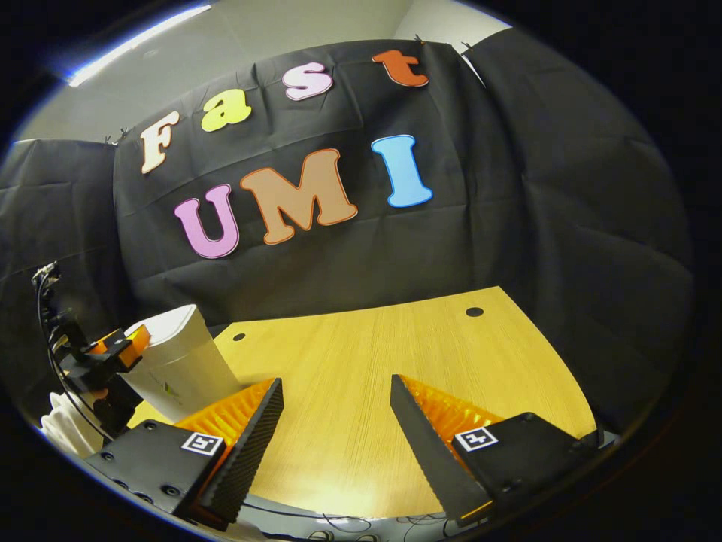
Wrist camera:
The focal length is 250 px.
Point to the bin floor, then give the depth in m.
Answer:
No bin floor in view, so I can't say.
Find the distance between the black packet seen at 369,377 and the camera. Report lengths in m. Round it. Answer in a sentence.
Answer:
I don't see any black packet in this image.
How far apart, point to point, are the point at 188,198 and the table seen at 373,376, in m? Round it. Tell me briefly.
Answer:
roughly 1.01 m
